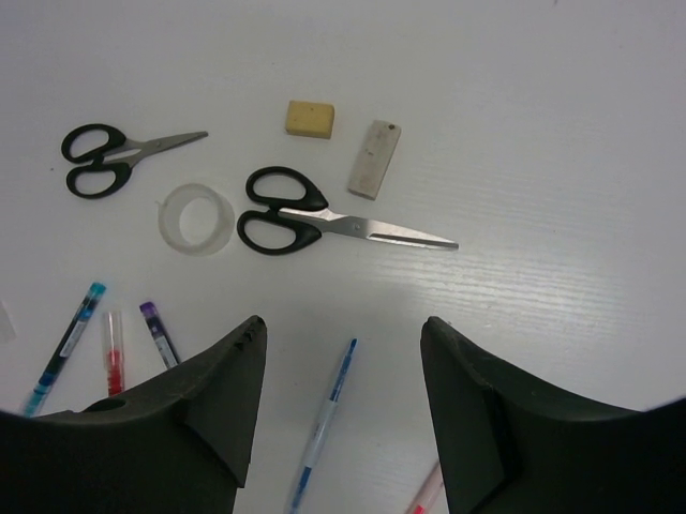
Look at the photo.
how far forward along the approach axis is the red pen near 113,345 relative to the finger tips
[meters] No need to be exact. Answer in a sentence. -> Ignoring sideways offset, the red pen near 113,345 is ahead of the fingertips along the gripper's pointing direction by 0.08 meters.
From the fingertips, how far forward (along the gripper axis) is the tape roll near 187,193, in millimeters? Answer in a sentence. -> Along the tool axis, the tape roll near 187,193 sits beyond the tool tip by 157 millimeters.
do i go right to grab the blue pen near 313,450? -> no
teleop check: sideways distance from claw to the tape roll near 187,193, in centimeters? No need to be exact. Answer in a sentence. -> The lateral move that lines the hand up with the tape roll near 187,193 is 11 centimeters to the left.
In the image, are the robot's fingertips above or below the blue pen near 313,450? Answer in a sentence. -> In the image, the robot's fingertips are above the blue pen near 313,450.
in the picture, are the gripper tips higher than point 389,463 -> Yes.
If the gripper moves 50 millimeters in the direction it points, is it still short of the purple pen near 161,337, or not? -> yes
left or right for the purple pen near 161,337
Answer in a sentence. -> Aligning the TCP with the purple pen near 161,337 requires a shift to the left.
